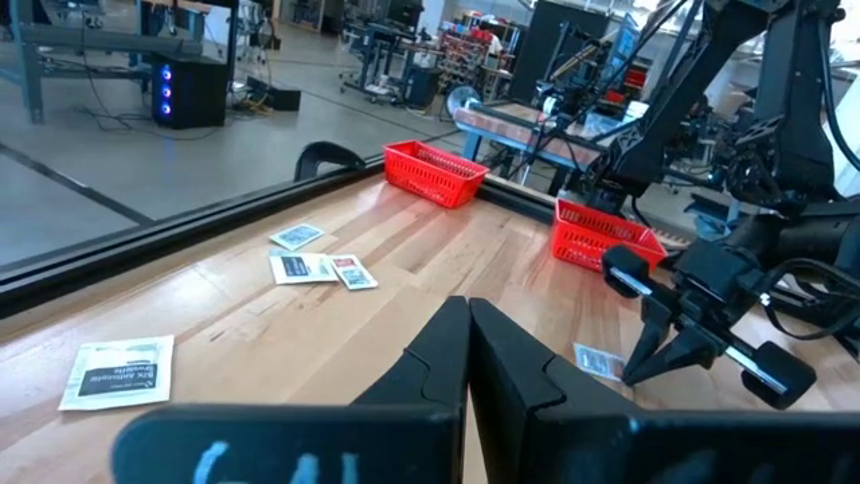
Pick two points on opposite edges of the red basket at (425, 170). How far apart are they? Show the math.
Physical span ~ 15.1 cm
Edge pixels: (384, 154), (474, 190)
Span in the image = sqrt((474 - 384)**2 + (190 - 154)**2) = 97 px
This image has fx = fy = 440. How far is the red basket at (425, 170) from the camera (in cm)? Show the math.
Depth = focal length * physical span / span in the image = 440 * 15.1 / 97 = 68.5 cm
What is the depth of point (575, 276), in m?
0.560
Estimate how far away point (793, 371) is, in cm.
32.1
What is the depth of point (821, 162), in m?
0.376
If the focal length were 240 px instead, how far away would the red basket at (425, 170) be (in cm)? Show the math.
Depth = focal length * physical span / span in the image = 240 * 15.1 / 97 = 37.4 cm
